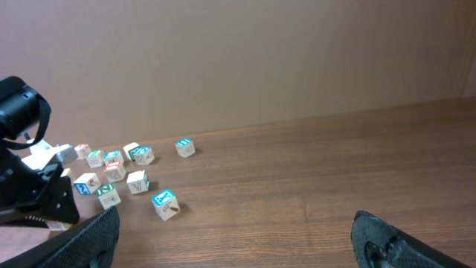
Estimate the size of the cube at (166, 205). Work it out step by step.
Physical span: about 4.0 cm
Edges: (160, 192), (171, 216)
Apparent span = sqrt((171 - 160)^2 + (216 - 192)^2) = 26 px
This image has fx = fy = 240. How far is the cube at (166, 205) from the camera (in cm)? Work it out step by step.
Distance from the camera = focal length * physical span / apparent span = 240 * 4.0 / 26 = 36.9 cm
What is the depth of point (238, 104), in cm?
61.3
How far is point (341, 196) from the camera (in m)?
0.353
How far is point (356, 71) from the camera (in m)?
0.569
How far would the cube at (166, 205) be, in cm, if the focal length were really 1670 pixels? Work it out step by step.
Distance from the camera = focal length * physical span / apparent span = 1670 * 4.0 / 26 = 256.9 cm
